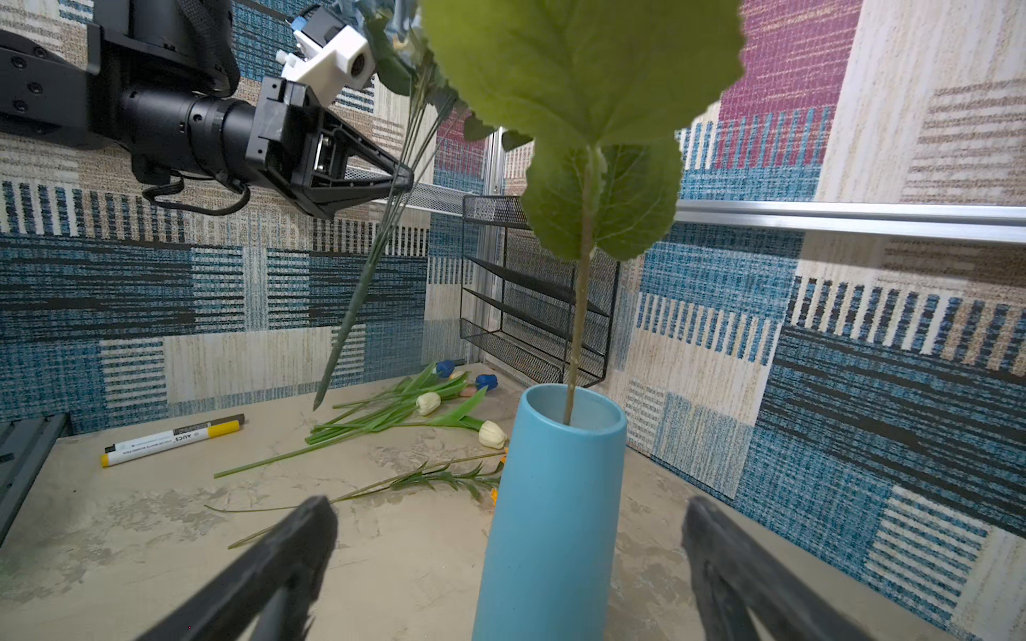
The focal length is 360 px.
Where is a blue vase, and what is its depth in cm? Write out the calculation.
Position in the image: (543, 595)
Endpoints: (495, 509), (617, 525)
Span in the image = √((617 − 495)² + (525 − 509)²) = 123 px
Physical span ≈ 7.8 cm
Depth = focal length × physical span ÷ span in the image = 360 × 7.8 ÷ 123 = 22.8 cm
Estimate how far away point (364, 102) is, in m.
0.699
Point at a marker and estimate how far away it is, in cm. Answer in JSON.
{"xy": [144, 446], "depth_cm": 46.9}
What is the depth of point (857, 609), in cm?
37.9
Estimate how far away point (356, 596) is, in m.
0.330
